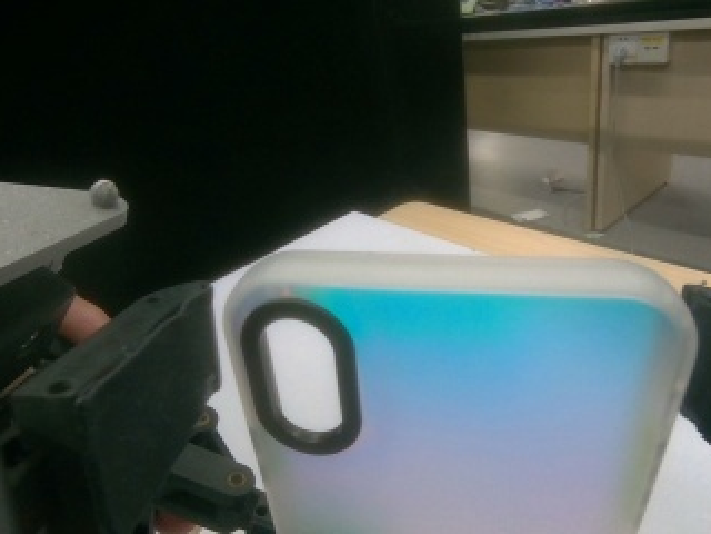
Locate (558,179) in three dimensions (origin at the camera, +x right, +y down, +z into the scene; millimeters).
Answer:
(937, -405, 2154)

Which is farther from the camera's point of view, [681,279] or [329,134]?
[329,134]

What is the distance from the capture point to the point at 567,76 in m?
1.52

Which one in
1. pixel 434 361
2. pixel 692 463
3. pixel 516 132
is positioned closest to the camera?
pixel 434 361

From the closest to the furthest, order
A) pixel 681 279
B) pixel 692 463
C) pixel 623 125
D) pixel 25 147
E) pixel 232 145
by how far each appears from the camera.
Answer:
pixel 692 463 → pixel 681 279 → pixel 25 147 → pixel 232 145 → pixel 623 125

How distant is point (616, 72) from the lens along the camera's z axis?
1408 mm

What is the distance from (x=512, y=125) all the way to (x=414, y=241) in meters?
1.45

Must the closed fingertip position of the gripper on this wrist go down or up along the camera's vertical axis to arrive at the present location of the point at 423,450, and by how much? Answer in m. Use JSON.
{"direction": "down", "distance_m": 0.024}

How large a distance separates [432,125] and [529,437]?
1430 millimetres

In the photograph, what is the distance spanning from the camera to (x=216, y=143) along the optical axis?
106.9 cm

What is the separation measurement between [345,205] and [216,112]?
509 mm

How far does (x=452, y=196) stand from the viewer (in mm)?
1498

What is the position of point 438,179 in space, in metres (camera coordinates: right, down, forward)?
(0.262, -0.274, 1.494)

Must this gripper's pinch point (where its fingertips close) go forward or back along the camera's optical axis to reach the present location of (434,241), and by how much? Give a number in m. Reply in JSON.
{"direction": "forward", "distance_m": 0.399}

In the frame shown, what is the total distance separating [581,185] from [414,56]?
110.5 cm

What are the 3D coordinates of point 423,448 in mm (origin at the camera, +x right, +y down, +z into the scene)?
(12, 31, 81)

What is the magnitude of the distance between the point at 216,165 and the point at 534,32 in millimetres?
1119

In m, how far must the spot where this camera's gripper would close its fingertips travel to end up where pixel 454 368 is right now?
0.04

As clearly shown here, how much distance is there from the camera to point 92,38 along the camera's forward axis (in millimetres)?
855

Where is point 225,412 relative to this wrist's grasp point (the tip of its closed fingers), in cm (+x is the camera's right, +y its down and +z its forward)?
(-10.9, 9.6, 23.8)

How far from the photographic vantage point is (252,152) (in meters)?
1.16

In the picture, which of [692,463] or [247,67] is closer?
[692,463]

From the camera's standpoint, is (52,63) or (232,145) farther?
(232,145)

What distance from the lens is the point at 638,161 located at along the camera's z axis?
5.463 feet

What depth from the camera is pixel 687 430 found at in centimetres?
25.6

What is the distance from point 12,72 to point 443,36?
963 millimetres

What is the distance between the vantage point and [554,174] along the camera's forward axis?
7.198 feet
